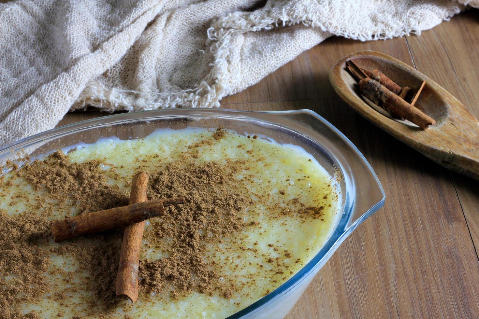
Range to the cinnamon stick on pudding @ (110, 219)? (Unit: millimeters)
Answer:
~419 mm.
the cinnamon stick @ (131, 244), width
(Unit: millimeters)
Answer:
~10 mm.
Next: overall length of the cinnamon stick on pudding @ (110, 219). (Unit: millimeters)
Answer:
~78 mm.
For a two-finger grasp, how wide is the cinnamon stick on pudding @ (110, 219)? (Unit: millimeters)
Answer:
~11 mm.
